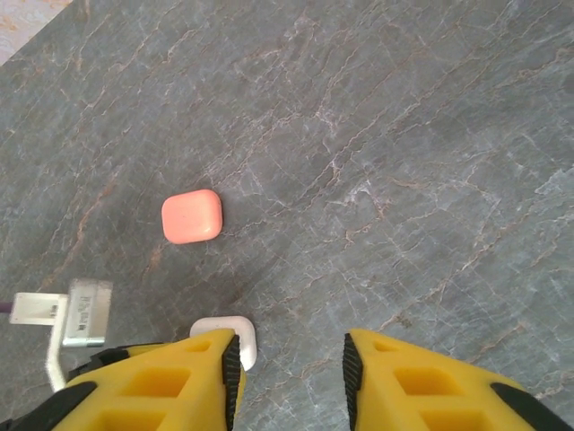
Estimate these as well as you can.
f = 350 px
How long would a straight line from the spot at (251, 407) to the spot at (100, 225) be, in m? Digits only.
0.244
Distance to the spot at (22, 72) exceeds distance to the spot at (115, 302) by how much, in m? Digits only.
0.094
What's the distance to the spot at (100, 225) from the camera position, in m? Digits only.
0.377
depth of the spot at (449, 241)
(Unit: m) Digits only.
0.244
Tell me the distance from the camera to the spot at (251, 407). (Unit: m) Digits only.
0.292
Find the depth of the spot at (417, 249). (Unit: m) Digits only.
0.252
